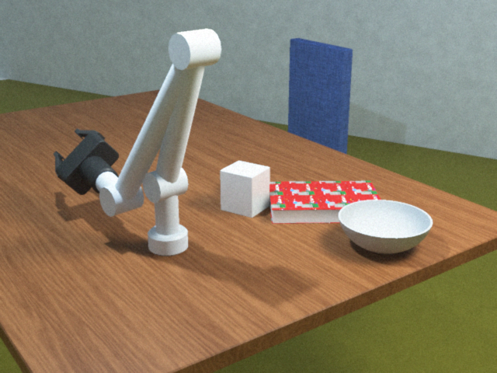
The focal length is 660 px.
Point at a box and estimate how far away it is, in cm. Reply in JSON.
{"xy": [245, 189], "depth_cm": 128.2}
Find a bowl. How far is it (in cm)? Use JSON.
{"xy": [384, 225], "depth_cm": 123.4}
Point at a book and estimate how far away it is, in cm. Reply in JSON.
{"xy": [315, 200], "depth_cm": 130.6}
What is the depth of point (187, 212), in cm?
132.1
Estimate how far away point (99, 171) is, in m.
1.198
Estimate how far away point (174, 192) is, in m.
1.117
